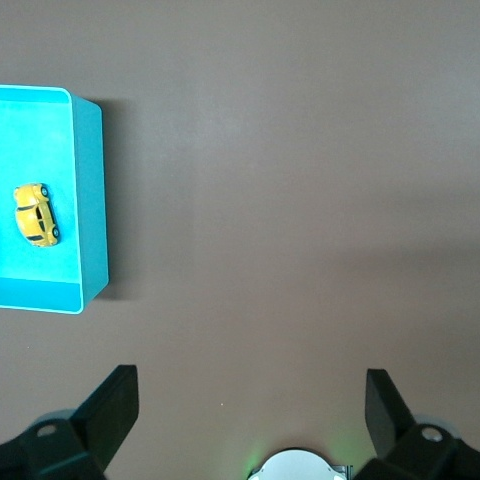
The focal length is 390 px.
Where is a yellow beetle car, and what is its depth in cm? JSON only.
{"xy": [35, 219], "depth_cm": 61.6}
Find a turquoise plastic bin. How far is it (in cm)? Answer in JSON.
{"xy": [19, 135], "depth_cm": 62.3}
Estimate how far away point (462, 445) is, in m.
0.105
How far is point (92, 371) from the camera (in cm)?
71.5
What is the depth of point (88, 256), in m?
0.583
